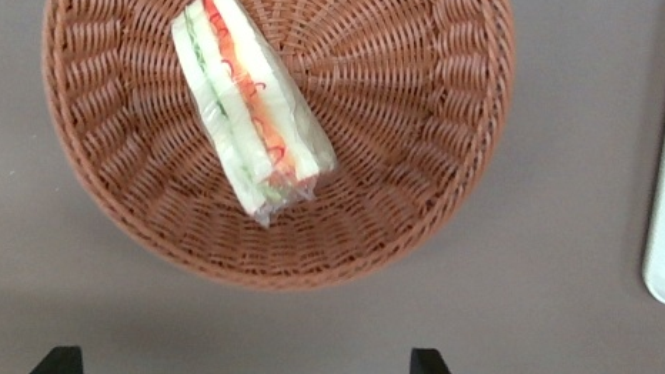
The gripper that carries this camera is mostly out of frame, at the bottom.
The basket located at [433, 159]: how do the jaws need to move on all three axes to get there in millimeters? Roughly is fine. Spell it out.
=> One hundred ten millimetres to the right, twenty-nine millimetres up, two hundred twenty-four millimetres forward.
